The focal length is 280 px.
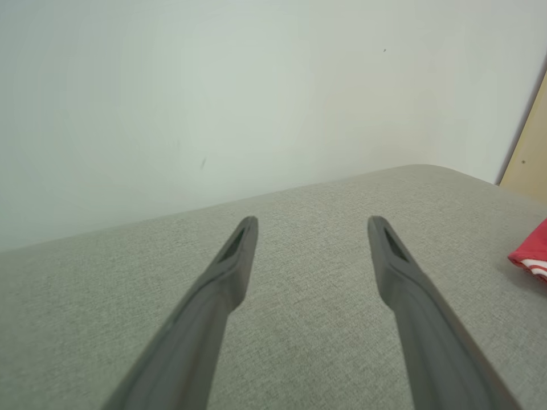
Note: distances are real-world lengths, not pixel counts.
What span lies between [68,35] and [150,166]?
0.17 meters

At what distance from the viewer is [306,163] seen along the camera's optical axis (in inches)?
21.16

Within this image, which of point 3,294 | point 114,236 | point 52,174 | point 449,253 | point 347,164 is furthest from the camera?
point 347,164

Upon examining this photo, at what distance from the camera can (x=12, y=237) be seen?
1.210ft

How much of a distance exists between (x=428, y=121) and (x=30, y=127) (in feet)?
2.44

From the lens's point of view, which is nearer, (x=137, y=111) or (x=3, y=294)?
(x=3, y=294)

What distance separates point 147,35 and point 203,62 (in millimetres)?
71

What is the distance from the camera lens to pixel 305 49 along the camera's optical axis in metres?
0.44

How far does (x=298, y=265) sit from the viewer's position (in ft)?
0.74

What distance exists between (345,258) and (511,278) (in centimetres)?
14.1

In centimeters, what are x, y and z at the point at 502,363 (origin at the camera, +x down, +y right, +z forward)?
(9.3, 13.2, 14.6)

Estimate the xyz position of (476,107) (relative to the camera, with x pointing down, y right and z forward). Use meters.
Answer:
(-0.281, 0.579, 0.721)

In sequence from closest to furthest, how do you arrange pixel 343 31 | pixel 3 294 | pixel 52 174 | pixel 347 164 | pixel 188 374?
pixel 188 374
pixel 3 294
pixel 52 174
pixel 343 31
pixel 347 164

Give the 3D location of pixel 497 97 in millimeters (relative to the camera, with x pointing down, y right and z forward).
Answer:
(-331, 683, 755)

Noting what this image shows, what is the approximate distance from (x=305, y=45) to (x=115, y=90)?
0.28m

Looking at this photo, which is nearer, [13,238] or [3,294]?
[3,294]

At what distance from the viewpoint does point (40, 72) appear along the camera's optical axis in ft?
1.04

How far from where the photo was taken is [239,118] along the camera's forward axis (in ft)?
1.45

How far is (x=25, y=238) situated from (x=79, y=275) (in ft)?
0.79

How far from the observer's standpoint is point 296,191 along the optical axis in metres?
0.38

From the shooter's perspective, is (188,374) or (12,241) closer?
(188,374)

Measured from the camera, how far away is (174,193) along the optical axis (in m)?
0.45

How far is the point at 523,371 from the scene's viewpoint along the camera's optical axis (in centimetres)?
14.0
